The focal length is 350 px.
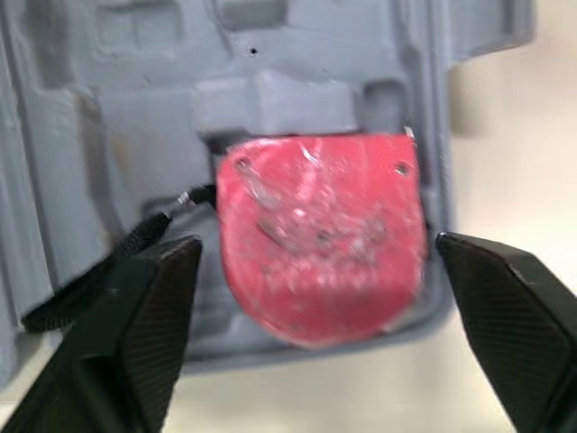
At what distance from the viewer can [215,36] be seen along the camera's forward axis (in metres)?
0.105

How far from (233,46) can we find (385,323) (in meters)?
0.090

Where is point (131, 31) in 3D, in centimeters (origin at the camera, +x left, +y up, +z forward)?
(4.7, 5.5, 10.5)

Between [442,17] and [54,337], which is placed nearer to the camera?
[442,17]

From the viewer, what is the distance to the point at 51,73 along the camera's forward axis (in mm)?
102

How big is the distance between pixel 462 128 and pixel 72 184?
121mm

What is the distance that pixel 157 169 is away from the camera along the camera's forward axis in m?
0.107

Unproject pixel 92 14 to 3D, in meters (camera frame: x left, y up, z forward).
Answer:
(0.058, 0.059, 0.104)

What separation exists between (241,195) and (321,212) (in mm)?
21

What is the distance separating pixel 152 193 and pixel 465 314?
0.304ft

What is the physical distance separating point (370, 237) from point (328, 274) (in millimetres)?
15

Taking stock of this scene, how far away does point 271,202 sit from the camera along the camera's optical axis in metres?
0.093

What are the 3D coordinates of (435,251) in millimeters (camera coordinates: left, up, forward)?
(-44, -11, 107)

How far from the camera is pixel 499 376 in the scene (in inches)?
2.93

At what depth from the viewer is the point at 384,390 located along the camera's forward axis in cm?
10.5

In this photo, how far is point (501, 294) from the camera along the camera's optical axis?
0.072 meters

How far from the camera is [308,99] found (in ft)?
0.345

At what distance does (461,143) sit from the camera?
0.114 meters

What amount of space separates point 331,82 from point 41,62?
8.4 cm
